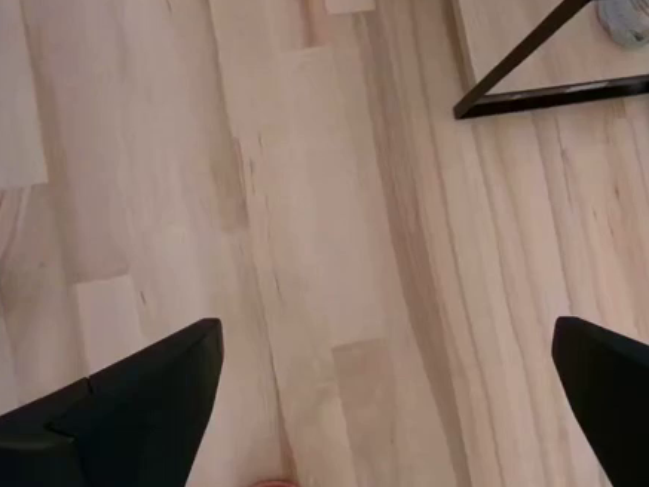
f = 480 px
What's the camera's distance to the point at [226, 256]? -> 14.9 inches or so.
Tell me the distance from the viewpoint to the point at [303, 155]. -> About 15.4 inches.
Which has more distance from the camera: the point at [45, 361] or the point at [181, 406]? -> The point at [45, 361] is further away.
